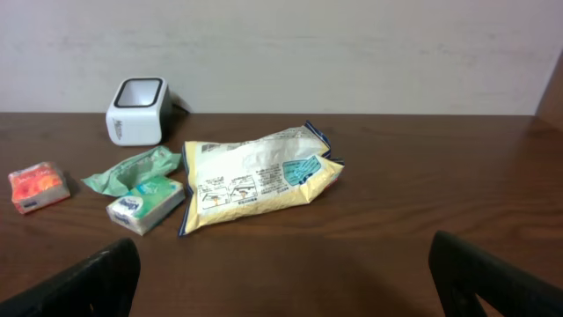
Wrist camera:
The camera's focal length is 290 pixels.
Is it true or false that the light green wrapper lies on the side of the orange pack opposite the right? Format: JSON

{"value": "false"}

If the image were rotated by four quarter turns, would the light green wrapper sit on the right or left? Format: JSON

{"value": "left"}

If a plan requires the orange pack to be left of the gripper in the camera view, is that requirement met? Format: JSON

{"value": "yes"}

